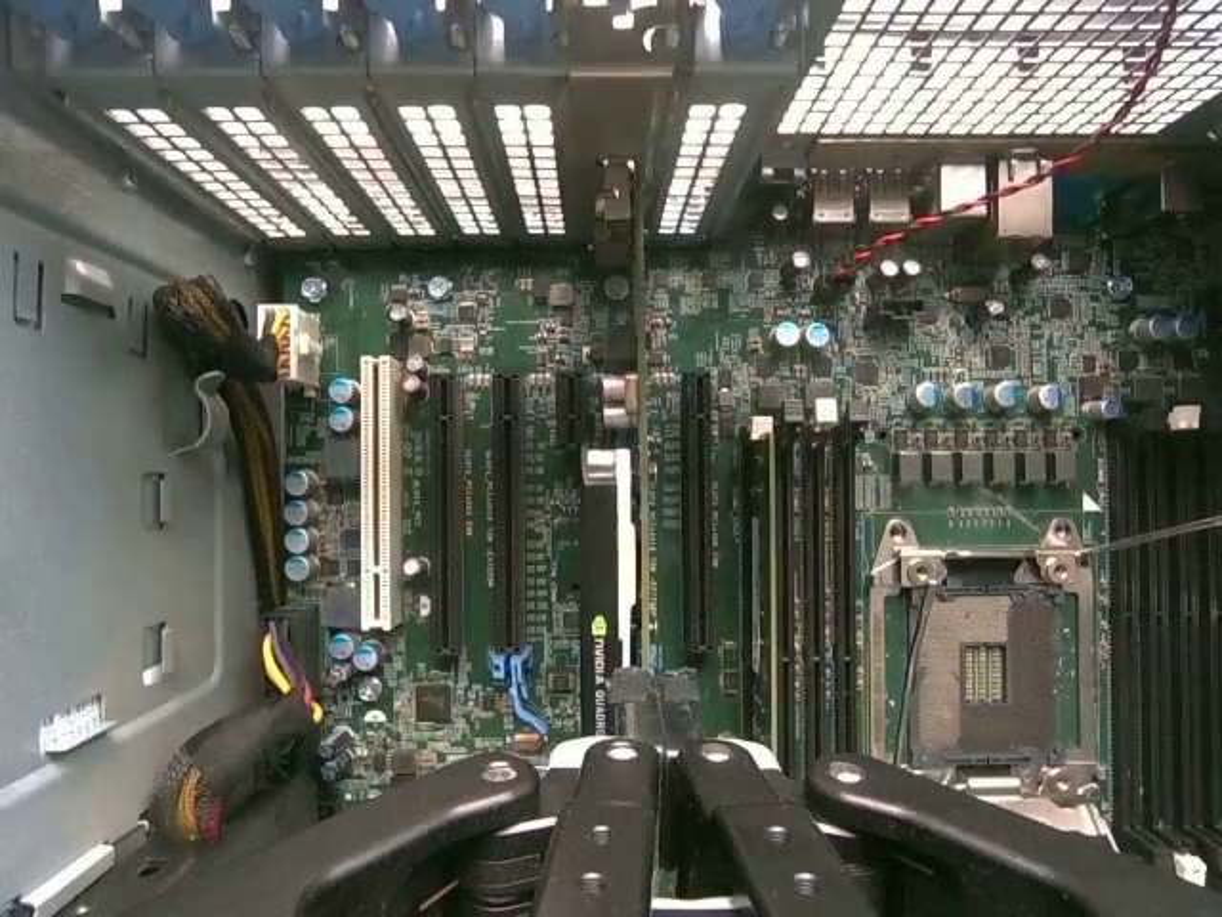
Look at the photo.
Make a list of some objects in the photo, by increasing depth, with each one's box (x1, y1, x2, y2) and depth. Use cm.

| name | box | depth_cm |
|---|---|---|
| black cable bundle | [149, 692, 317, 842] | 17.8 |
| black cable bundle | [153, 277, 284, 609] | 18.1 |
| green motherboard | [283, 235, 1207, 802] | 24.7 |

